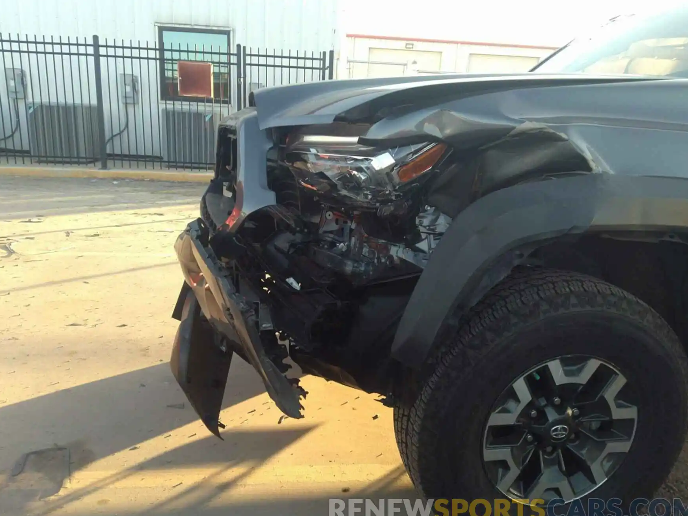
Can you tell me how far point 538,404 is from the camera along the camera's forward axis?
5.75 feet

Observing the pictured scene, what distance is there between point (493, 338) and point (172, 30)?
11408 millimetres

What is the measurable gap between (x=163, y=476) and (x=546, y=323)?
168 cm

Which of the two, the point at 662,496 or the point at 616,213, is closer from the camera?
the point at 616,213

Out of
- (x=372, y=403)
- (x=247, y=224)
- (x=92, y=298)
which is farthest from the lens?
(x=92, y=298)

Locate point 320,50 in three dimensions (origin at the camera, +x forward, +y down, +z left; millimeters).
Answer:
(11277, -4391, 501)

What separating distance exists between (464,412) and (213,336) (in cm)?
112

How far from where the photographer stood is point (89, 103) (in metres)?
10.7

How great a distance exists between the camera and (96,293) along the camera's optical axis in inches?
163

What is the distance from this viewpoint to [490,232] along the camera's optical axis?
1.59 meters

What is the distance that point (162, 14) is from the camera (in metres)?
10.9

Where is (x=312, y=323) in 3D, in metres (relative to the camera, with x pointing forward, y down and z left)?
(1.76, 0.22, 0.10)

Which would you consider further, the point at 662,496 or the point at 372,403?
the point at 372,403

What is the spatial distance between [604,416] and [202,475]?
5.25ft

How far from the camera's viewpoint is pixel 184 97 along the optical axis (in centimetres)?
1095

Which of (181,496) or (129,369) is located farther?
(129,369)

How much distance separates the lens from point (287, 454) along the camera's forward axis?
2423 mm

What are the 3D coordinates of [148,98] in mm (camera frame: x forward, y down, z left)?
(11134, -3341, 4089)

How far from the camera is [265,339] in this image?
1.76 meters

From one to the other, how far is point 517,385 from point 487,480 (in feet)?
1.13

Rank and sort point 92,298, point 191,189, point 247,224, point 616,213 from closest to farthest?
point 616,213 < point 247,224 < point 92,298 < point 191,189

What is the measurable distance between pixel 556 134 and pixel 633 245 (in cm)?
62

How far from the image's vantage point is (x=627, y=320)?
1713 mm
